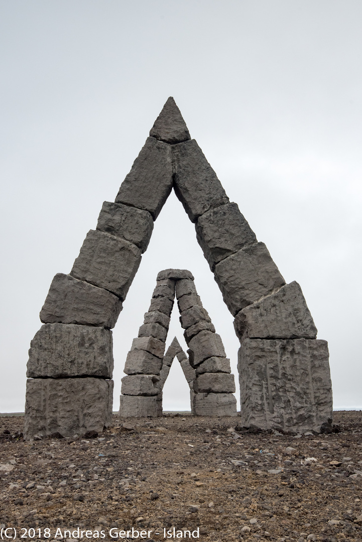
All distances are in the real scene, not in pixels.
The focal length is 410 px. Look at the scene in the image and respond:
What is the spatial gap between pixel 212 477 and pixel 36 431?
263 centimetres

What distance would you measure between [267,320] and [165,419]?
4.92 metres

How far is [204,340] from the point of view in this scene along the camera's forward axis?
10.5 metres

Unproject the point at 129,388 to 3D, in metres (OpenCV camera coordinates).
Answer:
(-1.28, 2.91, 10.05)

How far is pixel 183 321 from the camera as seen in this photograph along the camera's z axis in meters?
11.0

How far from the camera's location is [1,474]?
10.7 feet

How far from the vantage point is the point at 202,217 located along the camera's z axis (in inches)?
226

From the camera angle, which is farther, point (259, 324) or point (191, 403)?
point (191, 403)

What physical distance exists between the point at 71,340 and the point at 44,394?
2.29 feet

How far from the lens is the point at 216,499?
258 cm

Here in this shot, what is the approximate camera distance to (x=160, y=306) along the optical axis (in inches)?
431

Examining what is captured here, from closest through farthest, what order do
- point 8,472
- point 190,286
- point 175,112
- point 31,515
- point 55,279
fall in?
point 31,515 < point 8,472 < point 55,279 < point 175,112 < point 190,286

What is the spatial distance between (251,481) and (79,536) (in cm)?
129

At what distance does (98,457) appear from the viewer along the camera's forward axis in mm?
3654

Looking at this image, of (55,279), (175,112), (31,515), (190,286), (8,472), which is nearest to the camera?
(31,515)

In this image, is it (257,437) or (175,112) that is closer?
(257,437)

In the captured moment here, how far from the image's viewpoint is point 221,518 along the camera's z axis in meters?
2.32

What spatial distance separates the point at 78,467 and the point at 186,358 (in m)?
11.3

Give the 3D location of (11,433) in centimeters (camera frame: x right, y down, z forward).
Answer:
(-231, 221, 552)

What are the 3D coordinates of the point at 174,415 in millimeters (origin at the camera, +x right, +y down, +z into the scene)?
(-172, 3811, 10664)

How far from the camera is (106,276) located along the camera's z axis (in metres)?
5.38

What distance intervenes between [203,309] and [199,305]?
177 millimetres

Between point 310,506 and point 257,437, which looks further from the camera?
point 257,437
